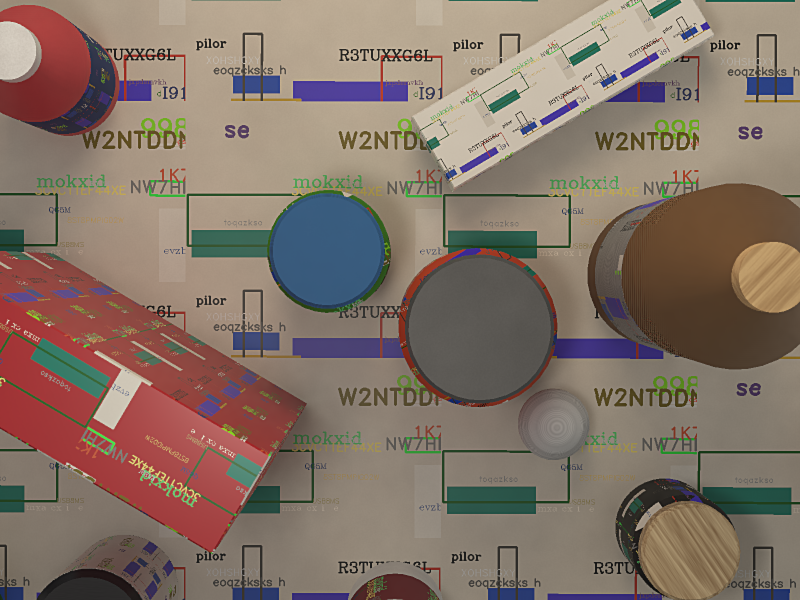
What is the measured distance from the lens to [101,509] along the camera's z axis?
3.326 ft

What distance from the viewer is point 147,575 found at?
3.079 ft

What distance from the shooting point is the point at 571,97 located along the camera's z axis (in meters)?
0.972

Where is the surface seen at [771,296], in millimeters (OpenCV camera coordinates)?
(158, -1, 700)

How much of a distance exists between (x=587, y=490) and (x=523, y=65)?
0.262 metres

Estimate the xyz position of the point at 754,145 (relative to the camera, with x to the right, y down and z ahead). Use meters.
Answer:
(0.217, -0.094, 1.010)

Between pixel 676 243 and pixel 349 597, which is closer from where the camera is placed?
pixel 676 243

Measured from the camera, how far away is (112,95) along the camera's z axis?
990 mm

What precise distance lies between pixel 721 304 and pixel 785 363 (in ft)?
0.971

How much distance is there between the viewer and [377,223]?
2.872 ft

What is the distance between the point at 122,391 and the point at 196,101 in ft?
1.061

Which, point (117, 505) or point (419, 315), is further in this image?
point (117, 505)

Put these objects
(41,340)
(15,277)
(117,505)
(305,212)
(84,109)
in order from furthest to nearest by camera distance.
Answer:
(117,505) → (84,109) → (305,212) → (15,277) → (41,340)

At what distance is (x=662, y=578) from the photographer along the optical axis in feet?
3.002

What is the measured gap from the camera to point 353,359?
1012 mm

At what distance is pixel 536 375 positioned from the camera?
35.32 inches

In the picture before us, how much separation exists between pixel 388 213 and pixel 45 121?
217 millimetres
